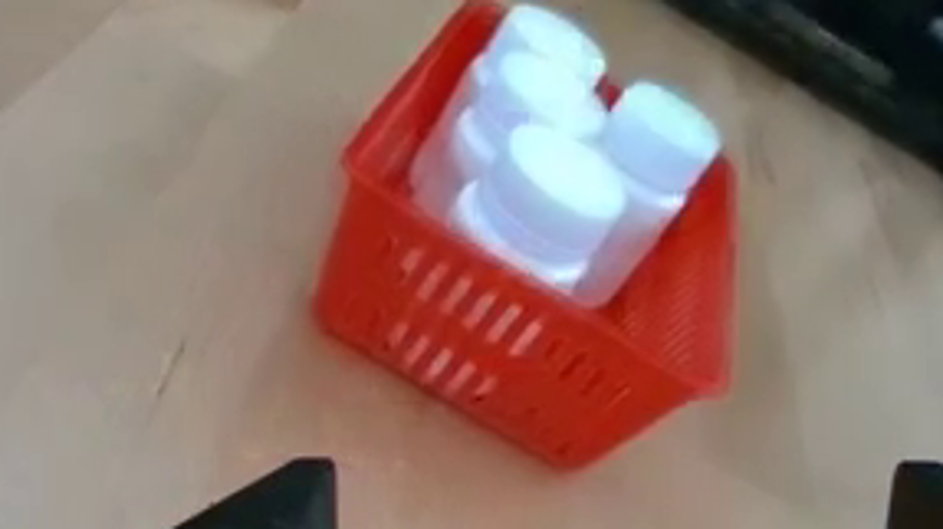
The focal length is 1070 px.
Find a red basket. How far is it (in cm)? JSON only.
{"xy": [566, 372], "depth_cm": 28.6}
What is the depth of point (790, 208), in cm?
57.0
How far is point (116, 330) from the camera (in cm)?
26.6
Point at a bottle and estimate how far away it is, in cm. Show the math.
Location: (524, 93)
Edge pixels: (415, 165), (576, 76)
Size in the image = sqrt((576 - 415)^2 + (165 - 76)^2) = 184 px
True size: about 5.5 cm
Distance = focal length * true size / size in the image = 1070 * 5.5 / 184 = 32.0 cm
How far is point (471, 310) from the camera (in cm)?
27.8
